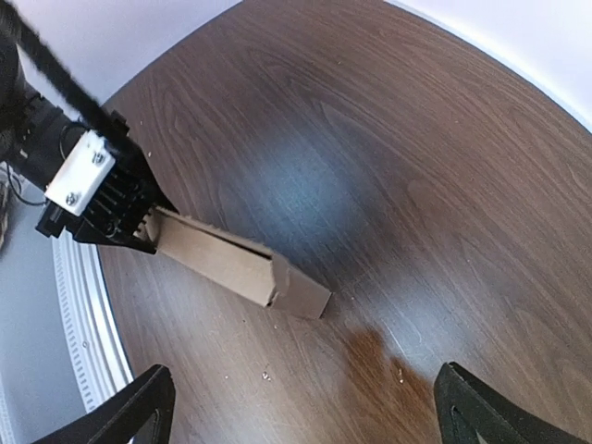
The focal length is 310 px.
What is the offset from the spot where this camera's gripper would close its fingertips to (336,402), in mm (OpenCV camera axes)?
(35, 134, 193)

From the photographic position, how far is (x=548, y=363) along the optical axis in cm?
22.4

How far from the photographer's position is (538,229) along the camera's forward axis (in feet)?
0.931

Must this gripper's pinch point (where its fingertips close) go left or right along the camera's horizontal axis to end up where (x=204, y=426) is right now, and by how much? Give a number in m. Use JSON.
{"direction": "left", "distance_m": 0.117}

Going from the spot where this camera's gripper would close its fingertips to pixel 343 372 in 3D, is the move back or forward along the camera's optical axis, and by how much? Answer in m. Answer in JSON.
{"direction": "forward", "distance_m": 0.205}

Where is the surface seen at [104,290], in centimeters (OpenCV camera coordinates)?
(-31.1, 11.2, 42.4)

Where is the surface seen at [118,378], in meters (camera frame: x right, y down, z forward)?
(-0.256, 0.223, 0.352)

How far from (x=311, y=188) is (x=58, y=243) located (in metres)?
0.533

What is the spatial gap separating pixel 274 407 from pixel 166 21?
0.822m

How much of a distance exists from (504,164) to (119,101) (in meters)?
0.860

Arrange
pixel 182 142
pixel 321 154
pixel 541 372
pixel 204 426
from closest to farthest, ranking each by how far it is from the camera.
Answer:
pixel 541 372 < pixel 204 426 < pixel 321 154 < pixel 182 142

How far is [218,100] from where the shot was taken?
0.555 m

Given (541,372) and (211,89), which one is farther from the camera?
(211,89)

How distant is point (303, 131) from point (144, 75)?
1.863 ft

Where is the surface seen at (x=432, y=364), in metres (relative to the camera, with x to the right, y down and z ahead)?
(0.131, 0.144, 0.271)

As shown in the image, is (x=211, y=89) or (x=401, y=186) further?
(x=211, y=89)

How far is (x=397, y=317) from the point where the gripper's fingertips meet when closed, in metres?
0.239

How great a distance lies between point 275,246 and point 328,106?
229mm

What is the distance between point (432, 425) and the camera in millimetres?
241

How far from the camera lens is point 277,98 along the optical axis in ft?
1.645

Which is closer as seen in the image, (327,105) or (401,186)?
(401,186)

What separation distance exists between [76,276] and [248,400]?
1.263ft

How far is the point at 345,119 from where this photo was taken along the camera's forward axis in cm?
43.6

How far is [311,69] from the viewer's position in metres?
0.509

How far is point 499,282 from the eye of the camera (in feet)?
0.921

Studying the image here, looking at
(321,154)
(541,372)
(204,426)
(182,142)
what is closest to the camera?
(541,372)

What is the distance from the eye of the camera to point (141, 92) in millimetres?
677
